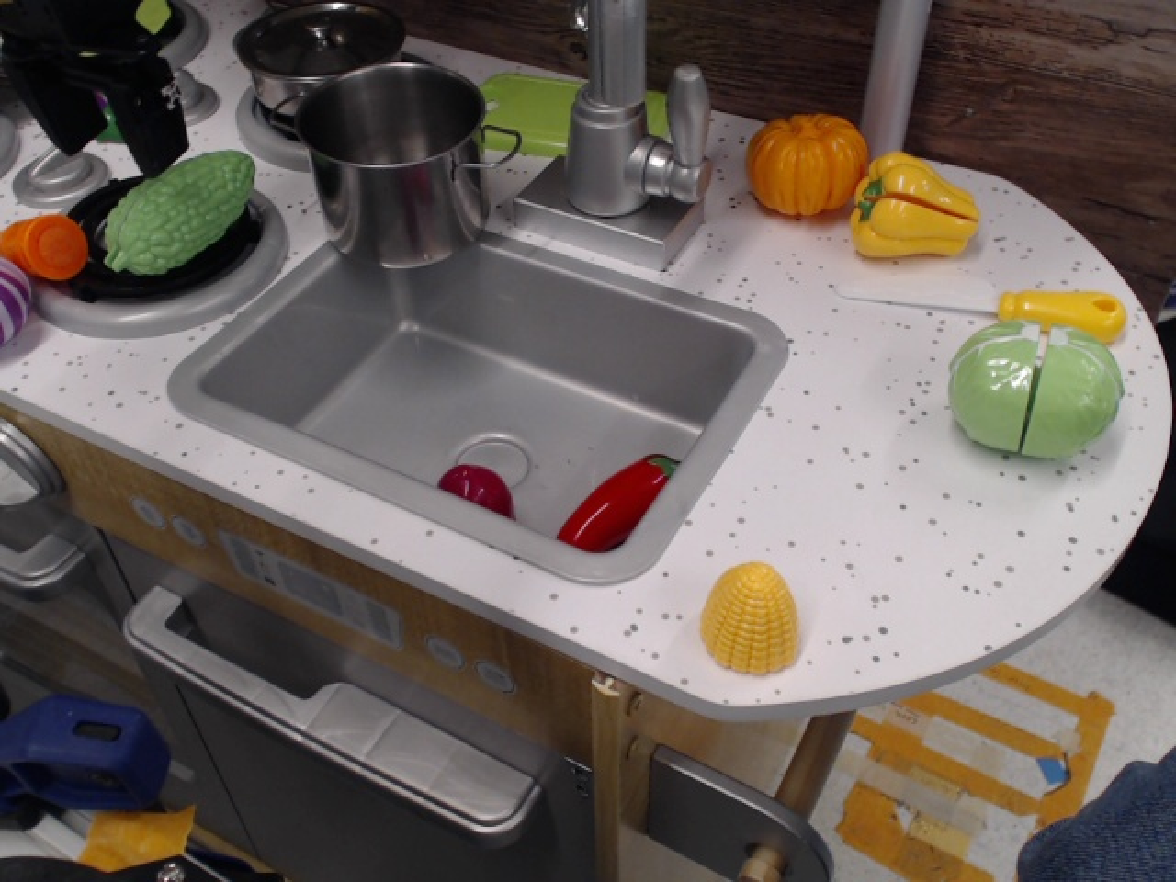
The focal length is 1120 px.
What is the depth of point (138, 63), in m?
0.486
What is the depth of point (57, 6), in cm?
46.8
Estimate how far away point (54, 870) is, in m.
0.264
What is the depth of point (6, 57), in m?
0.508
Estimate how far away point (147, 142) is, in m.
0.502
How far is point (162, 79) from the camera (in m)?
0.485
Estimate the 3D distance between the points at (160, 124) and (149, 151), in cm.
1.6
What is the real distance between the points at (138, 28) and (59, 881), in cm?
36.5
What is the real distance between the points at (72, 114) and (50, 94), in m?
0.016
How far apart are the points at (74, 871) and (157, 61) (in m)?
0.348
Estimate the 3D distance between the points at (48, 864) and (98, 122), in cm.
40.2
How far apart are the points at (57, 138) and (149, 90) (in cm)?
8.1
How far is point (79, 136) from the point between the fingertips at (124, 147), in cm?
2.6
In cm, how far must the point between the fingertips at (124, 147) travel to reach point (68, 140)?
2.8
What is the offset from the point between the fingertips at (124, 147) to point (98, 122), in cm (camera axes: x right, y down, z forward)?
-1.8, -1.6, 1.3
